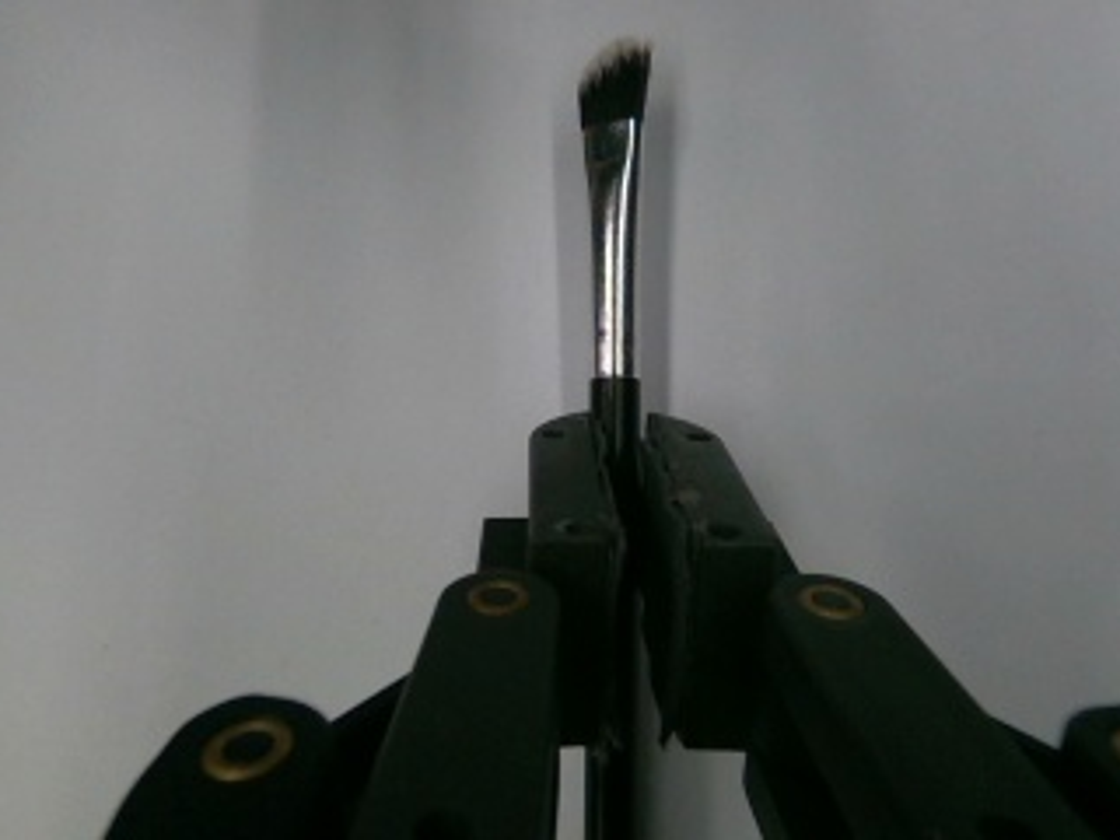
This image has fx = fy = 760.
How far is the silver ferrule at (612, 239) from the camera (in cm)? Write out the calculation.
Real size: about 3.4 cm
Opposite edges: (612, 124), (612, 376)
Size in pixels = 376 - 124 = 252 px
Depth = focal length * real size / size in pixels = 760 * 3.4 / 252 = 10.3 cm
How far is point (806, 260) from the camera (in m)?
0.128
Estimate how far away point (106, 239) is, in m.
0.142
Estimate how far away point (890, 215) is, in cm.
12.8
